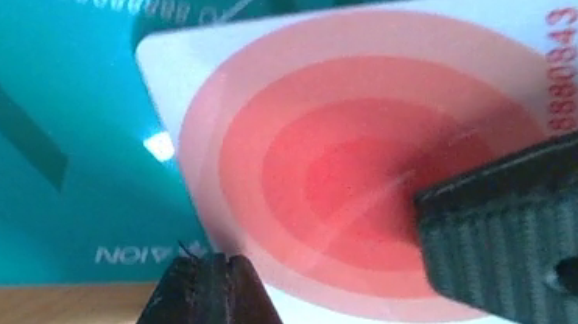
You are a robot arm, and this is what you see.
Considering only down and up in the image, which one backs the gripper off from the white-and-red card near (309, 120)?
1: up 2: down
2
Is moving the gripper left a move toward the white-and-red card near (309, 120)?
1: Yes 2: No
2
